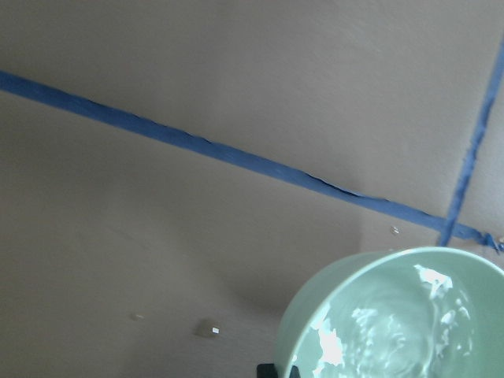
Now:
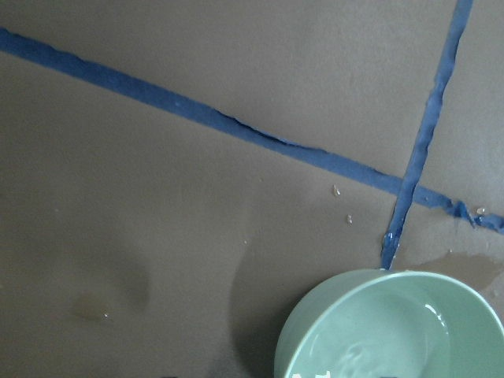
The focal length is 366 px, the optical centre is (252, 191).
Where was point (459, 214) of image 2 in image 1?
[486, 243]
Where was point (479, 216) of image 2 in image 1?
[500, 244]
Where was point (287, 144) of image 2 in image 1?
[359, 196]
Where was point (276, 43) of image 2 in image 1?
[351, 119]
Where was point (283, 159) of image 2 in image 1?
[356, 208]
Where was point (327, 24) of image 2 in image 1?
[390, 102]
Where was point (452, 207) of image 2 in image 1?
[481, 238]
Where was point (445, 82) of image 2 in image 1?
[478, 141]
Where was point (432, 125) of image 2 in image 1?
[467, 175]
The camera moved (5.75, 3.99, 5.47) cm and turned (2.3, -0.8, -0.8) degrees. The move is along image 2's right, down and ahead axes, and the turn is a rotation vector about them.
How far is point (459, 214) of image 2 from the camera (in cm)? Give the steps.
Match in image 1: (486, 243)
Lens distortion: small
With the camera's turn undone = (486, 243) rotated by (-2.3, 0.8, 0.8) degrees = (494, 262)
Disparity in y = 262 - 214 = 48 px
Pixels from centre = 262 - 191 = 71 px
Depth = (focal length · move down - pixels from centre · move ahead) / disparity = (366 · 3.99 - 71 · 5.47) / 48 = (1460.34 - 388.37) / 48 = 1071.97 / 48 = 22.3 cm
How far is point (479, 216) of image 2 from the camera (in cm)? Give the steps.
Match in image 1: (500, 244)
Lens distortion: small
With the camera's turn undone = (500, 244) rotated by (-2.3, 0.8, 0.8) degrees = (508, 263)
Disparity in y = 263 - 216 = 47 px
Pixels from centre = 263 - 191 = 72 px
Depth = (focal length · move down - pixels from centre · move ahead) / disparity = (366 · 3.99 - 72 · 5.47) / 47 = (1460.34 - 393.84) / 47 = 1066.5 / 47 = 22.7 cm
